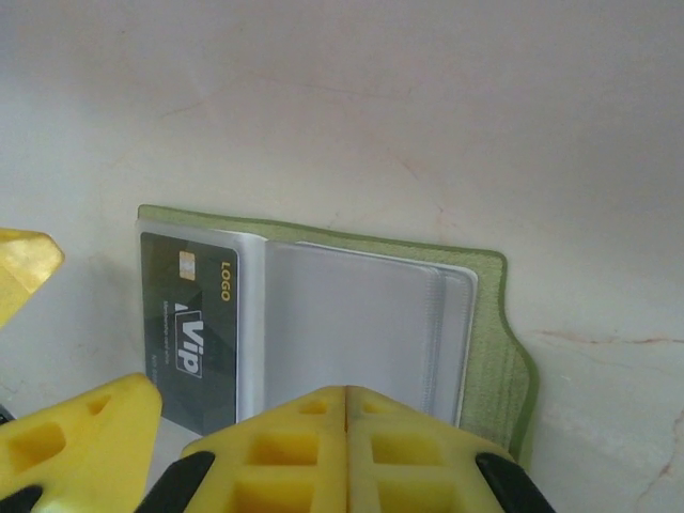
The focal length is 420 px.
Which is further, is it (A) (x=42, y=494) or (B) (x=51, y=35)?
(B) (x=51, y=35)

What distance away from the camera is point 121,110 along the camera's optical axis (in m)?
0.193

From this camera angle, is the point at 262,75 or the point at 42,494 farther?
the point at 262,75

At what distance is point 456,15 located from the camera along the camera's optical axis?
4.50 inches

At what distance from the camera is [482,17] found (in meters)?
0.111

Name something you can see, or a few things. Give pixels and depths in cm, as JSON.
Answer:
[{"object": "credit card", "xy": [190, 321], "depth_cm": 17.2}, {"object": "card holder", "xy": [486, 321], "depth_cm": 12.4}]

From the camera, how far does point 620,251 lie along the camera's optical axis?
0.343ft

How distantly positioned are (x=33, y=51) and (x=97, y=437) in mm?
225

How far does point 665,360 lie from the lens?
10.3 centimetres

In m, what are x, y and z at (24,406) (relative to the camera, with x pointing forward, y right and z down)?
(0.307, -0.233, 0.111)

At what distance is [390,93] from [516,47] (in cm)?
3.7

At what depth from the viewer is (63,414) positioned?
0.099 m

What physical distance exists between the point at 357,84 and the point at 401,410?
99mm

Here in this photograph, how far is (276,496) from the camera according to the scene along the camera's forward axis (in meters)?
0.060

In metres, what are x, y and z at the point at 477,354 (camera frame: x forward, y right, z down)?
(0.127, 0.042, 0.030)

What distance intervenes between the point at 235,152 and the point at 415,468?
0.135 meters

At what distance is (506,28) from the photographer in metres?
0.109

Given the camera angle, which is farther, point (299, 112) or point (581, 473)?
point (299, 112)
